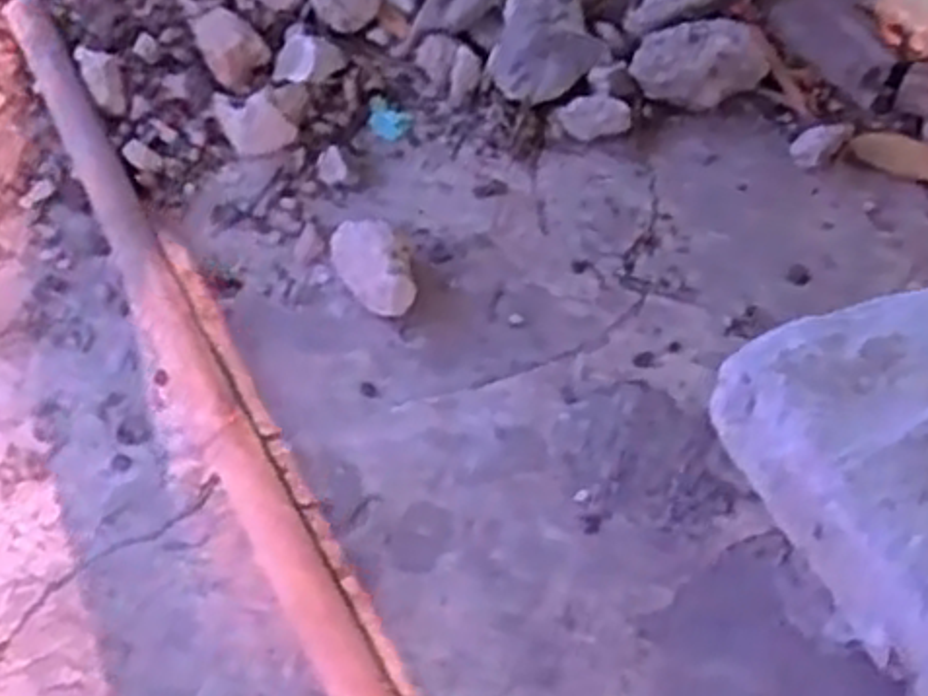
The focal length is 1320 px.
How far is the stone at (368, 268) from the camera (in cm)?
93.3
